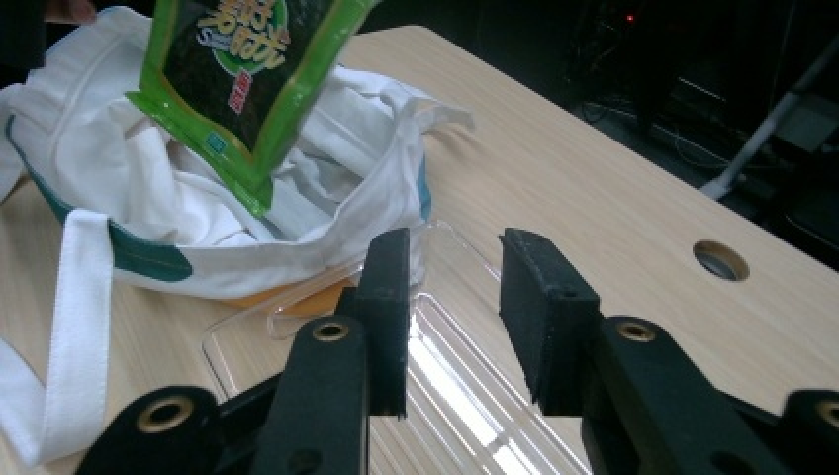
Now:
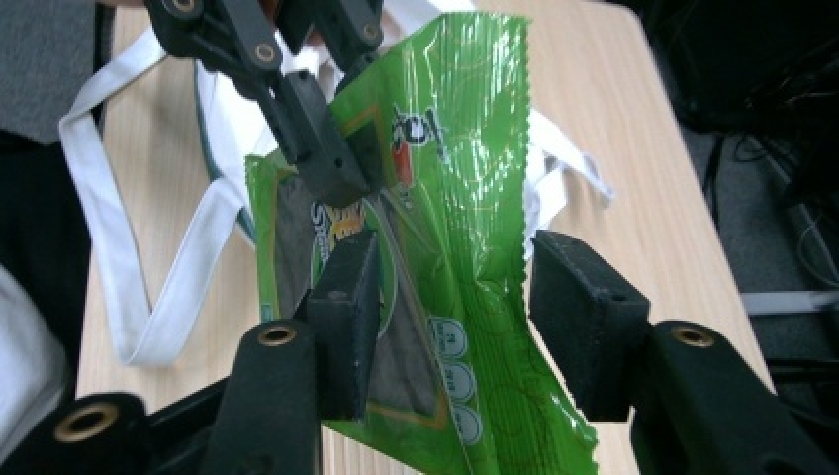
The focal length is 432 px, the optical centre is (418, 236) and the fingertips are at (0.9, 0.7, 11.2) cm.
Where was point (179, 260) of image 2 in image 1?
[60, 303]
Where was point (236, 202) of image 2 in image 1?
[101, 218]
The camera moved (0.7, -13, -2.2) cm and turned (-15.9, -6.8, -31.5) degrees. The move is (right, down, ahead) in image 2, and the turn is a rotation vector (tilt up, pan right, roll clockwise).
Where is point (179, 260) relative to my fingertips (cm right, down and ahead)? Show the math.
In image 1: (60, 303)
Lens distortion: small
With the camera's turn undone = (60, 303) rotated by (15.9, 6.8, 31.5) degrees = (169, 10)
Shift in y = 10 − 260 = -250 px
Pixels from centre = 10 − 236 = -226 px
Depth = (focal length × move down − pixels from centre × move ahead) / shift = (432 × (-13) − (-226) × (-2.2)) / (-250) = (-5616 − 497.2) / (-250) = -6113.2 / (-250) = 24.5 cm
Right of the camera ≈ -13.7 cm
Down from the camera ≈ 1.3 cm
Offset = (right, down, depth) − fingertips = (-13.7, 1.3, 24.5) − (0.9, 0.7, 11.2) = (-14.6, 0.6, 13.3) cm
Would closing now pinch that exact spot? no
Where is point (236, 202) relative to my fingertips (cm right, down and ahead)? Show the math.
In image 1: (101, 218)
Lens distortion: small
With the camera's turn undone = (101, 218) rotated by (15.9, 6.8, 31.5) degrees = (233, -54)
Shift in y = -54 − 202 = -256 px
Pixels from centre = -54 − 236 = -290 px
Depth = (focal length × move down − pixels from centre × move ahead) / shift = (432 × (-13) − (-290) × (-2.2)) / (-256) = (-5616 − 638) / (-256) = -6254 / (-256) = 24.4 cm
Right of the camera = (x − centre x) × depth / focal length = (236 − 418) × 24.4 / 432 = -10.3 cm
Down from the camera = (y − centre y) × depth / focal length = (202 − 236) × 24.4 / 432 = -1.9 cm
Offset = (right, down, depth) − fingertips = (-10.3, -1.9, 24.4) − (0.9, 0.7, 11.2) = (-11.2, -2.6, 13.2) cm
Would closing now pinch that exact spot? no
